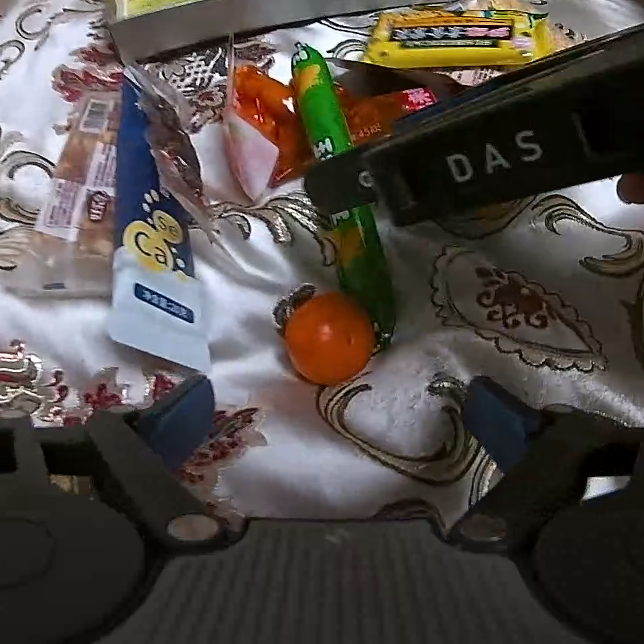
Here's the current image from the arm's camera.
For my lab report, what is the width of the little orange ball? Answer: 33mm
Tell me how far into the scene the little orange ball sits, measured from the camera. Answer: 178mm
